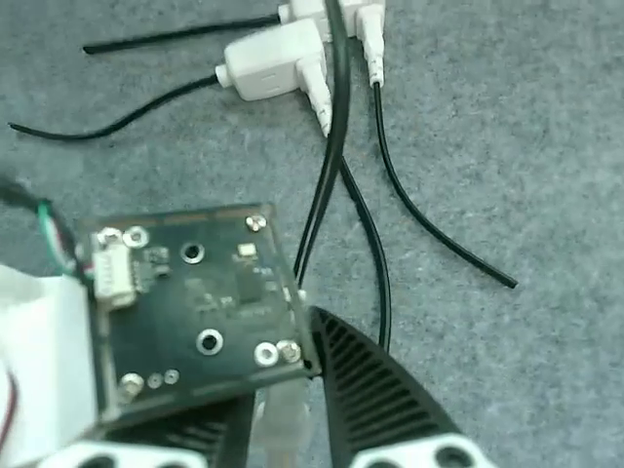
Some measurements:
- What depth does the camera see pixel (543, 291) at?
- 18.7 centimetres
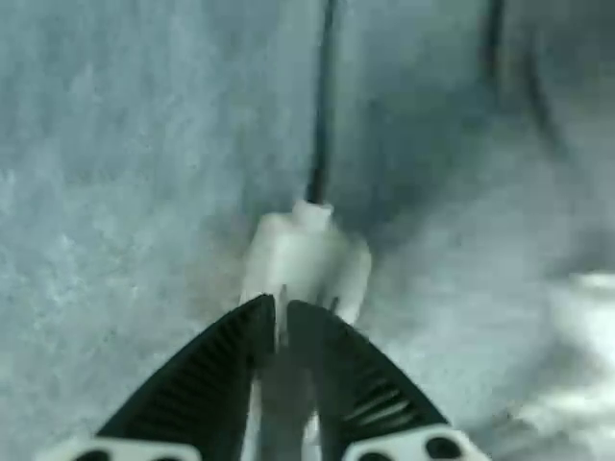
- What depth does the camera see pixel (45, 258) at?
- 10.1 centimetres
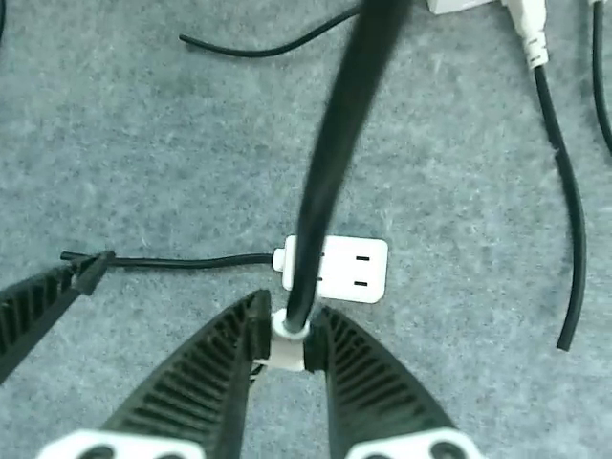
- What depth does the camera see pixel (561, 32) at?
- 19.7 centimetres
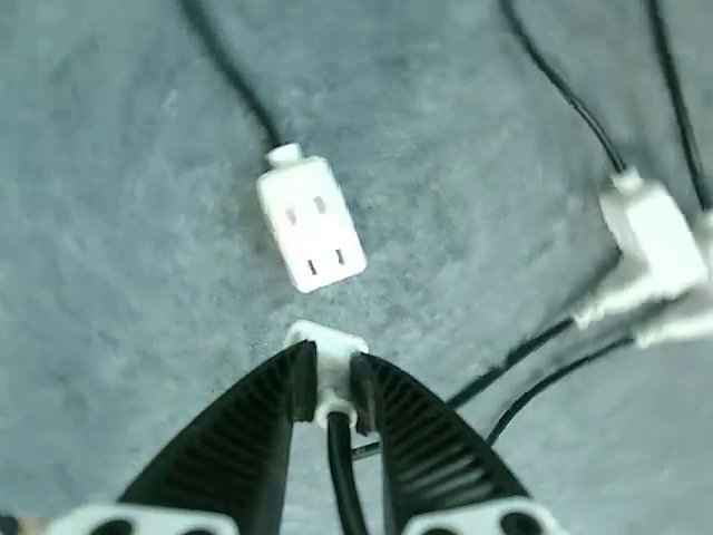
- What depth does the camera see the white outlet socket at (310, 226) at?
- 19.2 centimetres
